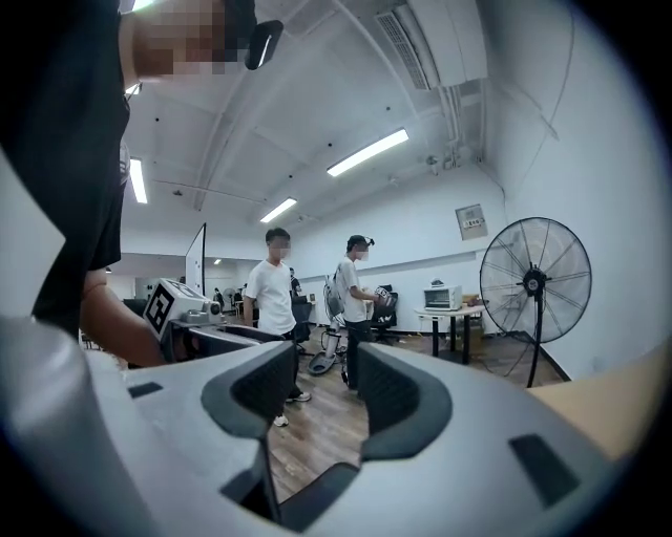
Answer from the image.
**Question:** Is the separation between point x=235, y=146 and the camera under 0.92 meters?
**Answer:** Nope.

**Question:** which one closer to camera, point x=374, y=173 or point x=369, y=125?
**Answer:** Point x=369, y=125.

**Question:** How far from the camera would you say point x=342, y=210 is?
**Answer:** Approximately 3.9 meters.

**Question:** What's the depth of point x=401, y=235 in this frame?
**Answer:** Approximately 3.0 meters.

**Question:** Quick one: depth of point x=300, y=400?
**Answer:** Approximately 1.4 meters.

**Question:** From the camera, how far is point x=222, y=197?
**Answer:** Approximately 3.3 meters.

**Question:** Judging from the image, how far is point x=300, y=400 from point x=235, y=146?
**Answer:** Approximately 3.6 meters.

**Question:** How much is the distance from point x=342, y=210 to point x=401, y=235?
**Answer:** Approximately 1.7 meters.

